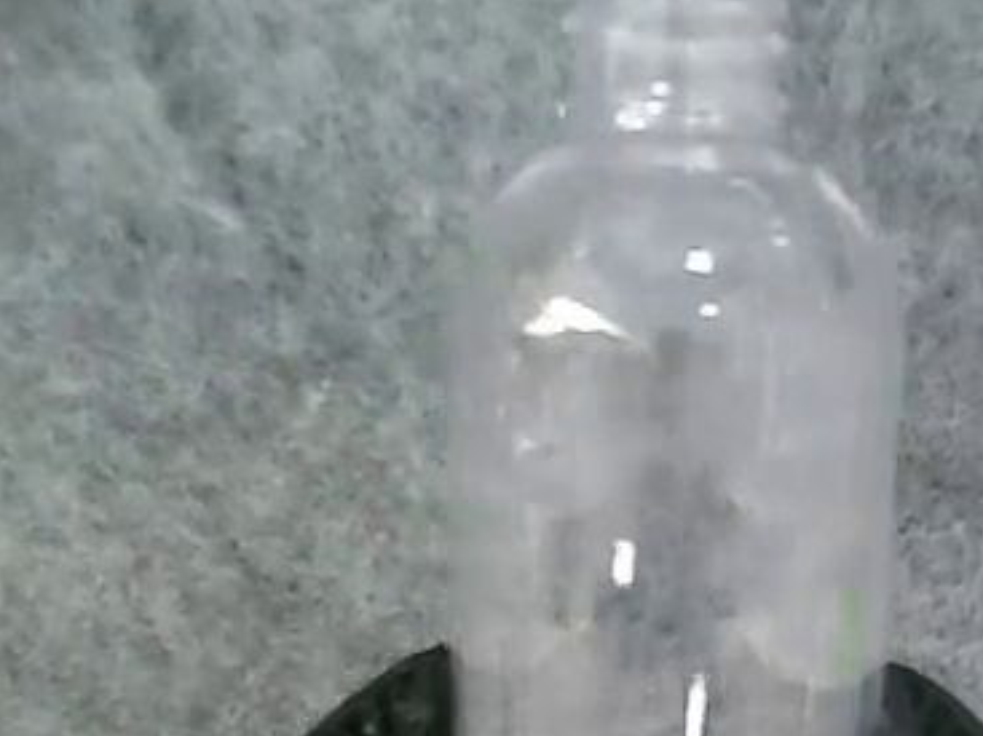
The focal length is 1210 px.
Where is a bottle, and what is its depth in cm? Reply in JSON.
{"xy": [678, 330], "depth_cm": 12.9}
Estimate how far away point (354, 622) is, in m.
0.148
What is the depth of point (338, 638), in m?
0.148
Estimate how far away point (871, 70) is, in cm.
13.7
